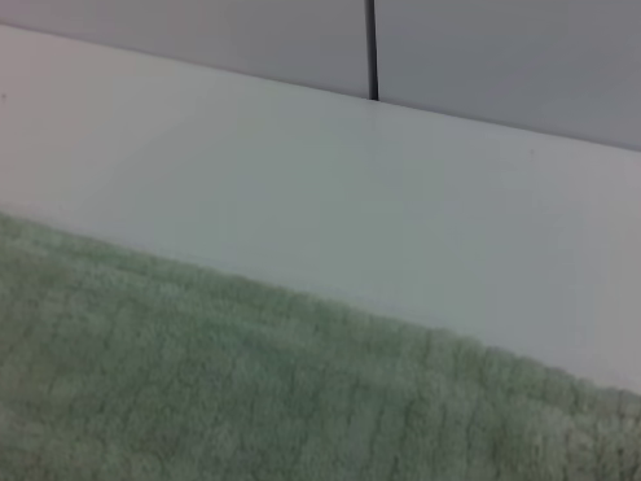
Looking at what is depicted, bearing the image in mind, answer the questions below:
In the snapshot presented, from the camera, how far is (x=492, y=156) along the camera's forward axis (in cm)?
29.0

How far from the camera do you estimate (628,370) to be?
0.750ft

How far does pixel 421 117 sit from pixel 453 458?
14.3 cm

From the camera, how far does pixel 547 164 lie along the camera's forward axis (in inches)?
11.22

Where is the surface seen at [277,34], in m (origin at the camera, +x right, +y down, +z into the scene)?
(-0.017, -0.080, 0.311)

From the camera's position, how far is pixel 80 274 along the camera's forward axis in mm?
259

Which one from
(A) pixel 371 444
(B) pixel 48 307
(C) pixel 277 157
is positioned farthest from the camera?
(C) pixel 277 157

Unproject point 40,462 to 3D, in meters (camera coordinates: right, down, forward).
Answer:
(-0.078, 0.062, 0.220)

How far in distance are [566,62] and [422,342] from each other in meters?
0.11

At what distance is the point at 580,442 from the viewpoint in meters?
0.21

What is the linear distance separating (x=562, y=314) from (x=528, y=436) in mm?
48

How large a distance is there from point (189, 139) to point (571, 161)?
0.14 m

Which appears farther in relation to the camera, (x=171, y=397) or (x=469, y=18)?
(x=469, y=18)

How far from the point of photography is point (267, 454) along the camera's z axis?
21.6cm

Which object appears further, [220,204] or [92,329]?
[220,204]

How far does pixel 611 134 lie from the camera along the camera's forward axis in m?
0.28

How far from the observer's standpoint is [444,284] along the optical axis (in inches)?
10.00

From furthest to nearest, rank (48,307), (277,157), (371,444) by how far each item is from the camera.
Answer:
(277,157) > (48,307) > (371,444)

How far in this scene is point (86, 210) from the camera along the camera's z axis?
0.29m

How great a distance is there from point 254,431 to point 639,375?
0.368 feet

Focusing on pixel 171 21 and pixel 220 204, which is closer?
pixel 220 204

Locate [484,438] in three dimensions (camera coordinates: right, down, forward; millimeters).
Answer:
(45, 54, 213)

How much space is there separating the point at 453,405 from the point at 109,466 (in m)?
0.10
